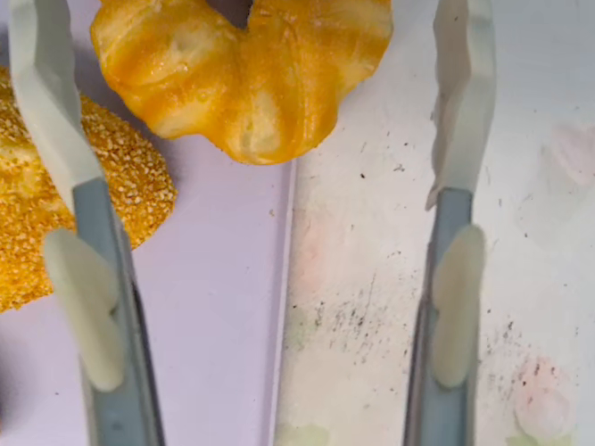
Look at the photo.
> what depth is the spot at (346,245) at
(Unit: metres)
About 0.316 m
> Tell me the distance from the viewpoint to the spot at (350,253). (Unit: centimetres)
About 31.7 cm
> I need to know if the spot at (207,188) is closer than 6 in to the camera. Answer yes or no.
No
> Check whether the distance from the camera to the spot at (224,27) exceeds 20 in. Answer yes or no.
No
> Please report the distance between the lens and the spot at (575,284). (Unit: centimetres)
About 34.2 cm
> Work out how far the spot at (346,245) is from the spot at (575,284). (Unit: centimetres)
About 13.4 cm
